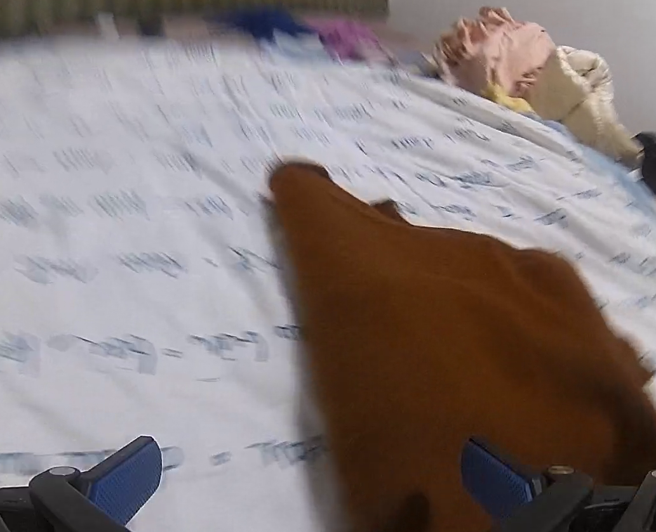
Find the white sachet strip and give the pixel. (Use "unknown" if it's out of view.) unknown
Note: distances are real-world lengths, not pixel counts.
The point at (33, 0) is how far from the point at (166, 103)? A string stretched from the point at (166, 103) to the point at (33, 0) would measure 794 mm.
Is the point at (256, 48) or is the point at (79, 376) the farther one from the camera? Comparing how far the point at (256, 48) and the point at (79, 376) are from the camera, the farther is the point at (256, 48).
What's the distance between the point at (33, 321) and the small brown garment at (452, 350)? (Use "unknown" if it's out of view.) The distance of the point at (33, 321) from the small brown garment at (452, 350) is about 215 mm.
